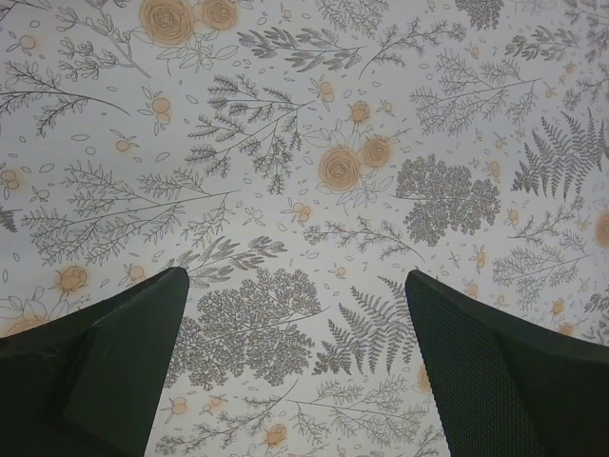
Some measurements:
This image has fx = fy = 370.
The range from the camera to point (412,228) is 36.5cm.
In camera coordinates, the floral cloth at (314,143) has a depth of 32.7cm.
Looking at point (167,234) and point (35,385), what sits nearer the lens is point (35,385).
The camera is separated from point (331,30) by 32.3cm.
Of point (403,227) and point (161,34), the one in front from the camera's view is point (161,34).
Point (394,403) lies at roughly 37.7cm from the camera.
